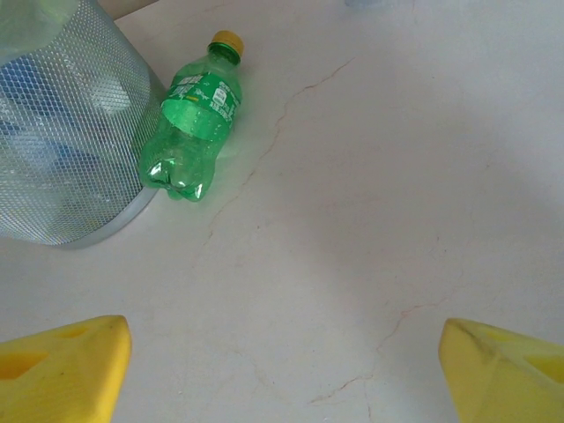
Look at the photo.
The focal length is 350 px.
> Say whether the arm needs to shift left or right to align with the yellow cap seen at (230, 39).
left
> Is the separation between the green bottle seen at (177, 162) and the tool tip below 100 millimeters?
No
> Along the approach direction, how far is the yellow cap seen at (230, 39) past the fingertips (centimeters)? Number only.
28.5
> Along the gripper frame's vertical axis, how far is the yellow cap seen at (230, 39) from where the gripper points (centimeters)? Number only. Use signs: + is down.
-7.1
